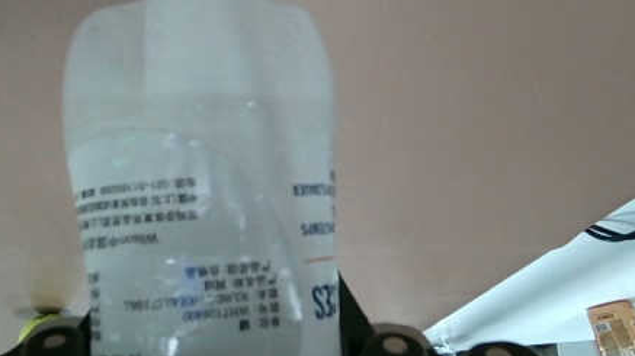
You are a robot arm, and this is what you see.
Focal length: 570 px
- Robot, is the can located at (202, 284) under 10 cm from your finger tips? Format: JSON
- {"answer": true}
